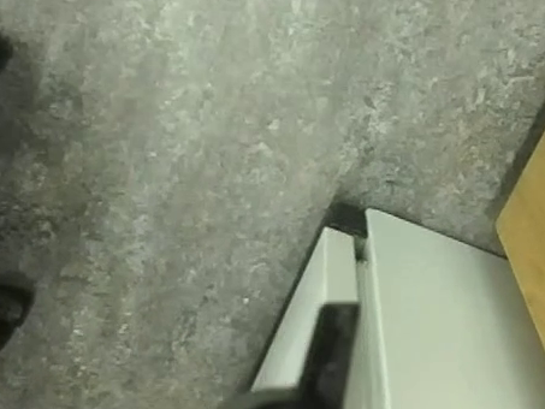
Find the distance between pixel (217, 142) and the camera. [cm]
117.9 centimetres
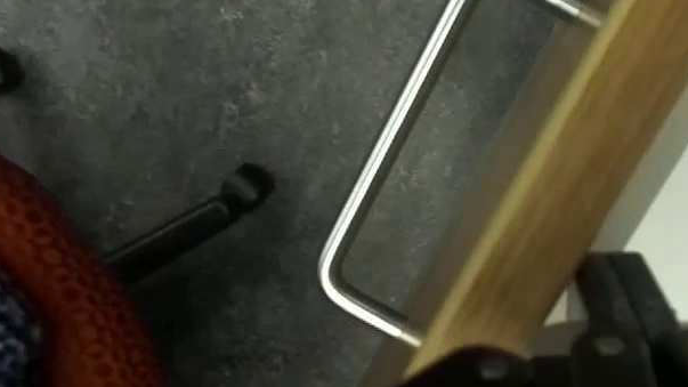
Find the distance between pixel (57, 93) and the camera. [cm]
114.3 centimetres
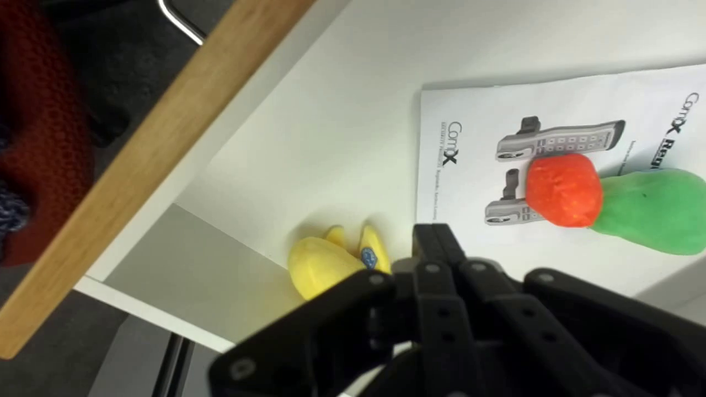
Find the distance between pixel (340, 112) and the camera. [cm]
28.0 centimetres
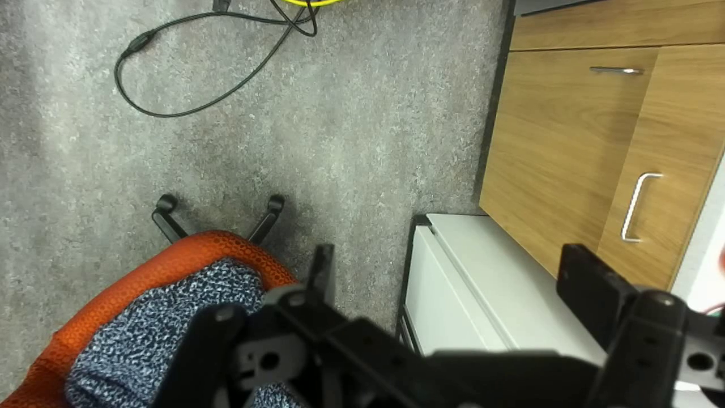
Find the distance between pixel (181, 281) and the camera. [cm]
87.4 centimetres
